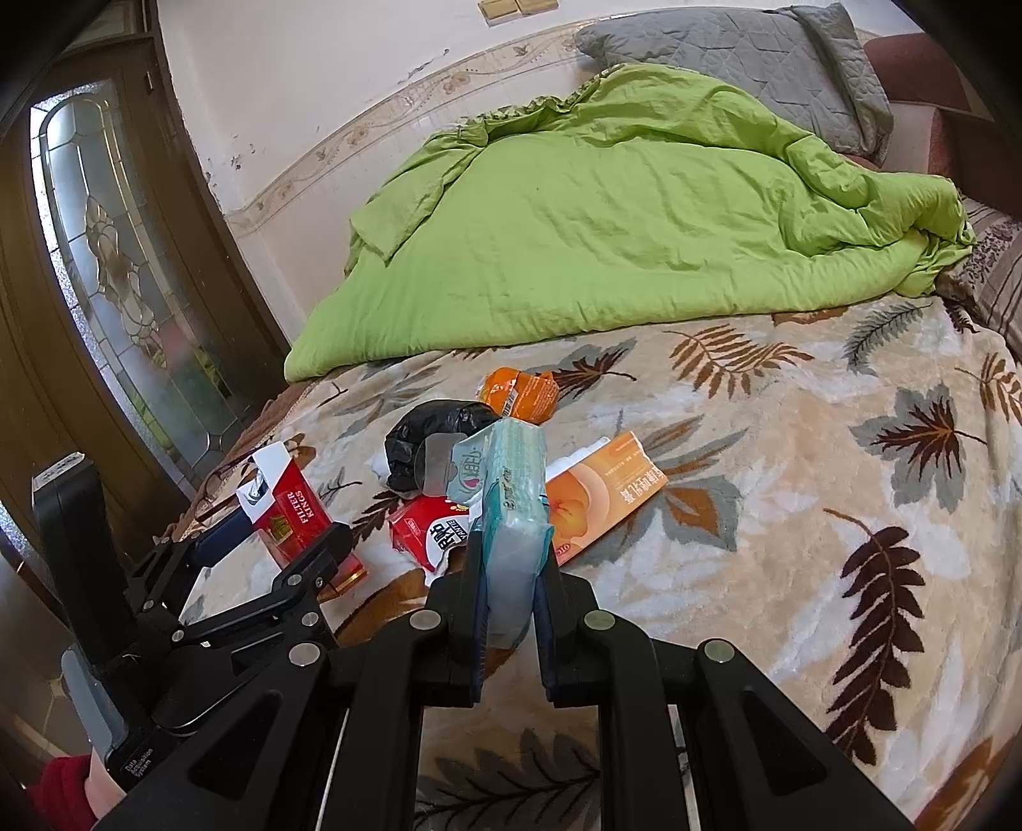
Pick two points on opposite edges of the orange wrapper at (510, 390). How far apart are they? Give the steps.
Actual size ≈ 6.9 cm
Opposite edges: (482, 384), (556, 401)
Size in the image = sqrt((556 - 482)^2 + (401 - 384)^2) = 76 px
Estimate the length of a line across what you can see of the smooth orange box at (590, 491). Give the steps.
Actual size ≈ 4.6 cm
Opposite edges: (572, 466), (615, 524)
Size in the image = sqrt((615 - 572)^2 + (524 - 466)^2) = 72 px
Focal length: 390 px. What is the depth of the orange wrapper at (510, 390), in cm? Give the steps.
Distance = focal length * actual size / size in the image = 390 * 6.9 / 76 = 35.4 cm
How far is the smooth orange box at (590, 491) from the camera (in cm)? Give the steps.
Distance = focal length * actual size / size in the image = 390 * 4.6 / 72 = 24.9 cm
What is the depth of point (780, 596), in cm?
15.8
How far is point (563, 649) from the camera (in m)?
0.072
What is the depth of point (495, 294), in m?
0.530
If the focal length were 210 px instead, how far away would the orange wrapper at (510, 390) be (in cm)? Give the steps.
Distance = focal length * actual size / size in the image = 210 * 6.9 / 76 = 19.1 cm
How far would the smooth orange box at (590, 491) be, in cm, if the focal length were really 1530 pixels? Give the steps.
Distance = focal length * actual size / size in the image = 1530 * 4.6 / 72 = 97.7 cm
